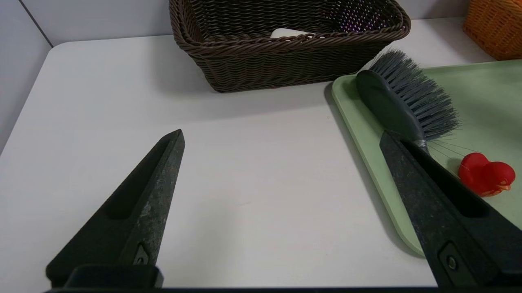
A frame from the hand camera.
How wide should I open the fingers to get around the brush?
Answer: 8.3 cm
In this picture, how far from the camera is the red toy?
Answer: 28.0 cm
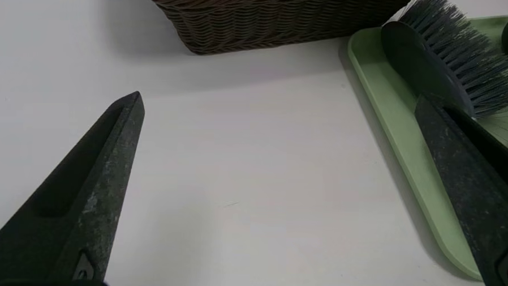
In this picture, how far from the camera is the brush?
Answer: 33.9 cm
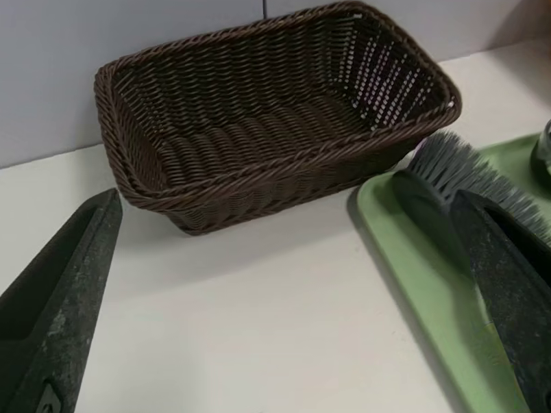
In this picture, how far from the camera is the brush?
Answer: 38.5 cm
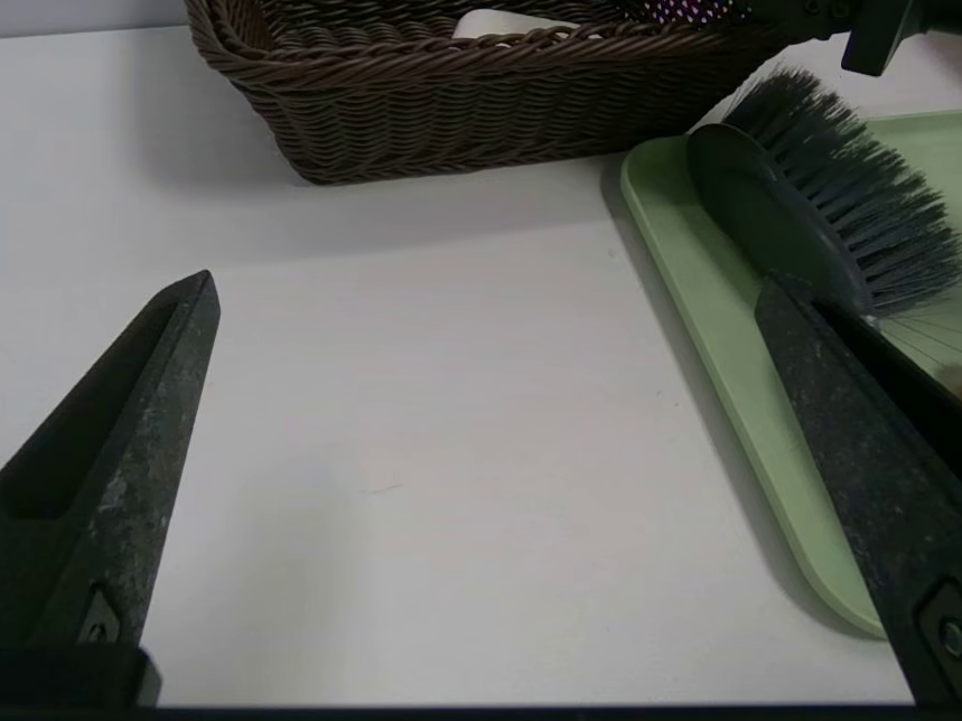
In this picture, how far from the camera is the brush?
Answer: 32.8 cm
